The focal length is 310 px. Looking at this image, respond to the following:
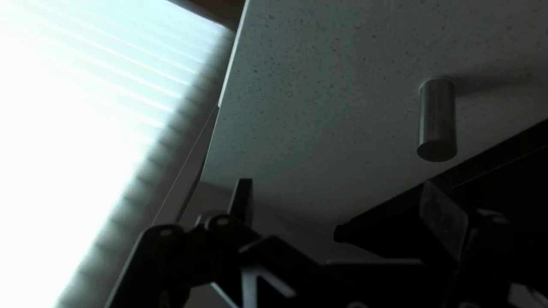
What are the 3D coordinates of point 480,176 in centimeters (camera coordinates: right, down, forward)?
(23.3, 2.4, 35.8)

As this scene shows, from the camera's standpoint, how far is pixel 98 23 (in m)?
0.874

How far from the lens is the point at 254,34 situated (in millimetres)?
325

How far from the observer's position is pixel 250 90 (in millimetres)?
396

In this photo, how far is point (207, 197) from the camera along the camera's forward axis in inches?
26.72

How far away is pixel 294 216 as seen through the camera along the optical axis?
687 mm

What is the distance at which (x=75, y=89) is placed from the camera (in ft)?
2.547

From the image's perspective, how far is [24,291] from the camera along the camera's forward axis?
1.932ft

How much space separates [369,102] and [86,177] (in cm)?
64.3

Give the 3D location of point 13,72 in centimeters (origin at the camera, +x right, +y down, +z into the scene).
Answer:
(-62.2, -19.4, 74.3)

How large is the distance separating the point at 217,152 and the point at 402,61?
0.347 m

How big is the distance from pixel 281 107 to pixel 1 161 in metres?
0.640

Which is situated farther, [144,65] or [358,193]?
[144,65]

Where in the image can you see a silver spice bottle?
[438,118]

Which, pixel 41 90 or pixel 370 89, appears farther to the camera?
pixel 41 90

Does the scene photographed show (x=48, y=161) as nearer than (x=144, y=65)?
Yes

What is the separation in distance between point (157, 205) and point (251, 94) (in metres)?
0.444

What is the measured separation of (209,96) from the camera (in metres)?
0.894
